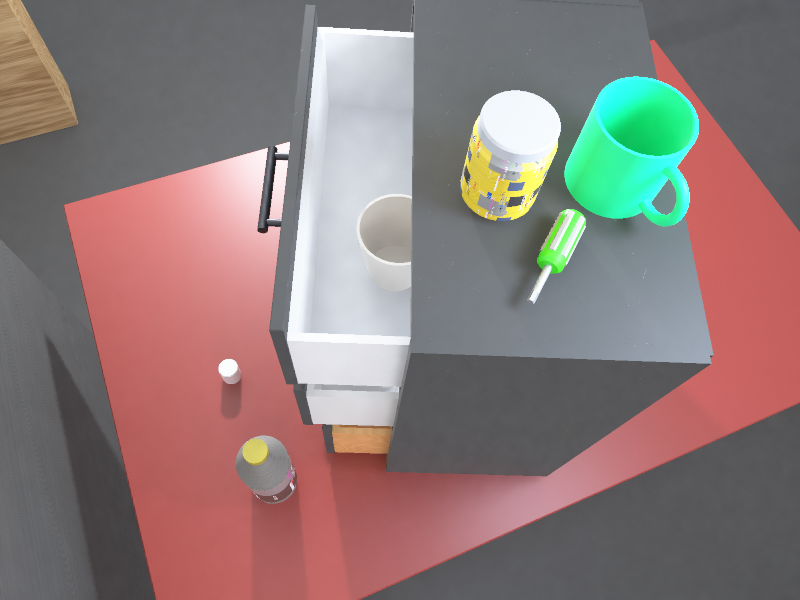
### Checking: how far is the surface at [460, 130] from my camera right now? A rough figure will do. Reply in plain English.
That's 62 cm.

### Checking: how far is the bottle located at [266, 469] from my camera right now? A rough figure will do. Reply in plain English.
That's 81 cm.

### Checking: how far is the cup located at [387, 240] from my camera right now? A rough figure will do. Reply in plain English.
That's 74 cm.

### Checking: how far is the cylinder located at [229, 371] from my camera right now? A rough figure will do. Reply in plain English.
That's 100 cm.

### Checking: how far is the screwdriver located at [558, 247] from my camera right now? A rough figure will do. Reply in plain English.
That's 55 cm.

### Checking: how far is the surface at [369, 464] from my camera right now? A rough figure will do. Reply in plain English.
That's 99 cm.

